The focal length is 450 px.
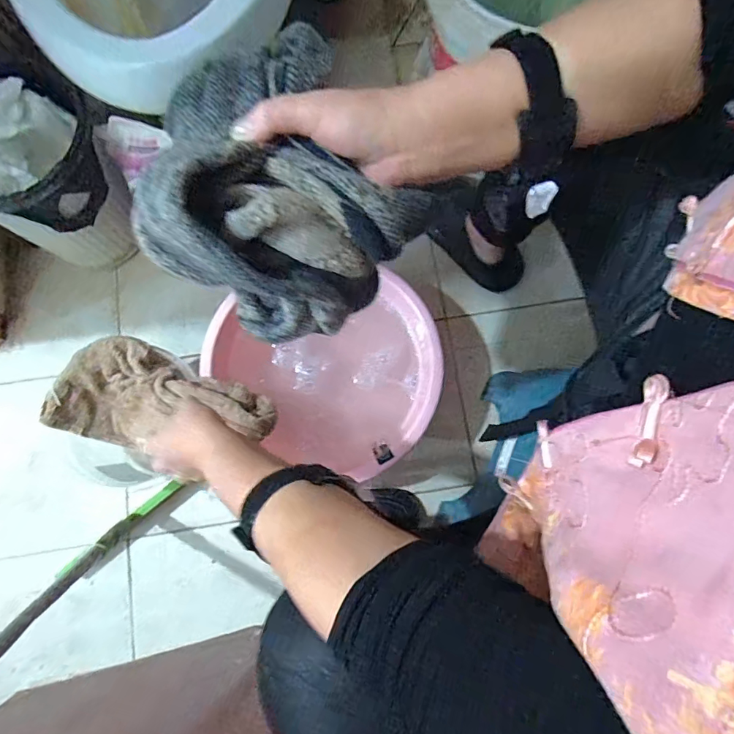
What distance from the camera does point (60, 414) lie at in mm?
633

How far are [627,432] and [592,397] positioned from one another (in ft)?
0.59

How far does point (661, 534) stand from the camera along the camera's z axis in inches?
6.88

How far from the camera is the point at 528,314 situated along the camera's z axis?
83.2 cm

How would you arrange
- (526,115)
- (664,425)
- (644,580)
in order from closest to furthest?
(644,580) → (664,425) → (526,115)

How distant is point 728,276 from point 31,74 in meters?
0.88

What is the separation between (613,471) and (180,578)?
73.2 centimetres

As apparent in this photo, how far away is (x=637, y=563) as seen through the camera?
0.17 metres

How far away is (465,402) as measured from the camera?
2.649ft

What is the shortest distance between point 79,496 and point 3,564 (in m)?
0.16

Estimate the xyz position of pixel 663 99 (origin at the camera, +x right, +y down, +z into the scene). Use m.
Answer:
(0.186, -0.168, 0.284)

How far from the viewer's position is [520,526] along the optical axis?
345 millimetres

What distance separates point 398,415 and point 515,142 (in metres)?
0.50

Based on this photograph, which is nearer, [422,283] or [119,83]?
[119,83]

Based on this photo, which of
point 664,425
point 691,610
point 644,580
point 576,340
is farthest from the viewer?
point 576,340

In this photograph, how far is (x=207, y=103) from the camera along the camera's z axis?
29.3cm

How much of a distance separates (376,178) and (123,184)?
591 mm

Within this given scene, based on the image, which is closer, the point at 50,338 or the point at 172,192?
the point at 172,192

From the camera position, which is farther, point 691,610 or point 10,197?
point 10,197

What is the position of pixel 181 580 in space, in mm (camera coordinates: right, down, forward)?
(-302, 348, 737)

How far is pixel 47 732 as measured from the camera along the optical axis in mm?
505

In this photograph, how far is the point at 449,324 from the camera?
844 mm

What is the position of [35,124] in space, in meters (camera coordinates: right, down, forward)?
(-0.501, -0.366, 0.682)
